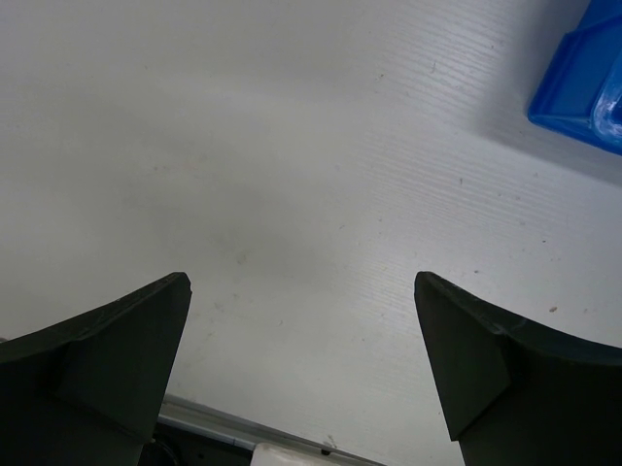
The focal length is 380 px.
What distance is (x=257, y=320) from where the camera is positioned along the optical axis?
0.327 m

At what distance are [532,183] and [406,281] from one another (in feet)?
0.377

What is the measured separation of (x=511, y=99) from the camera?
0.254 meters

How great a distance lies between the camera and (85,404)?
0.084 meters

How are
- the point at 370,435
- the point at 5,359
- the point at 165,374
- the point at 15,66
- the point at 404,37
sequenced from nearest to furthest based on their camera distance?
the point at 5,359, the point at 165,374, the point at 404,37, the point at 15,66, the point at 370,435

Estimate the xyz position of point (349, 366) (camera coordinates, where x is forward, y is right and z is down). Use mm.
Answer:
(334, 31, 113)

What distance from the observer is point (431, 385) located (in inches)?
13.11

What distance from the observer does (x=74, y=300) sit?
0.338 m

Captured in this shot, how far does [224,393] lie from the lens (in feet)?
1.169

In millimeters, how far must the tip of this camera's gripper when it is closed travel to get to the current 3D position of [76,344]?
82

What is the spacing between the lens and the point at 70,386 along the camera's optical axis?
0.260 feet

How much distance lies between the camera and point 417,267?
299mm

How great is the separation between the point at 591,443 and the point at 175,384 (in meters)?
0.363

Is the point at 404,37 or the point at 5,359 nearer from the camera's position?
the point at 5,359

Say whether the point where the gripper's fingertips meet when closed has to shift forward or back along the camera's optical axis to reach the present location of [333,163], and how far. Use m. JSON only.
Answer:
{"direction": "forward", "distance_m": 0.129}

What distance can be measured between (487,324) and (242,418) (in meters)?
0.334

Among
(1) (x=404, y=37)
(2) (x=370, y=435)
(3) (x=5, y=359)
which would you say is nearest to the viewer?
(3) (x=5, y=359)

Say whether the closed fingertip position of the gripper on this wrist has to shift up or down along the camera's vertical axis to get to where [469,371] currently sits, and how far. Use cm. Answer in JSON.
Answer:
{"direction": "down", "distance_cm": 1.8}

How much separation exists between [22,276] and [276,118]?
26.9 cm

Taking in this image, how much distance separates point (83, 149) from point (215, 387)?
0.770 ft

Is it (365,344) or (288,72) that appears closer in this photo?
(288,72)

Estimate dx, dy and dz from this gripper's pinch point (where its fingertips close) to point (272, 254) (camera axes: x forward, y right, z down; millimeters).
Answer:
(157, -27, -3)

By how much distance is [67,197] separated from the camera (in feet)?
1.005

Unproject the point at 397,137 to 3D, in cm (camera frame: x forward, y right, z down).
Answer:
(26.9, 6.0, -7.2)

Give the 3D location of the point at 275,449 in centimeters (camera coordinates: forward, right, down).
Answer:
(36.8, -3.7, 20.6)

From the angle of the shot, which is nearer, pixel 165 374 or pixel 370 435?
pixel 165 374
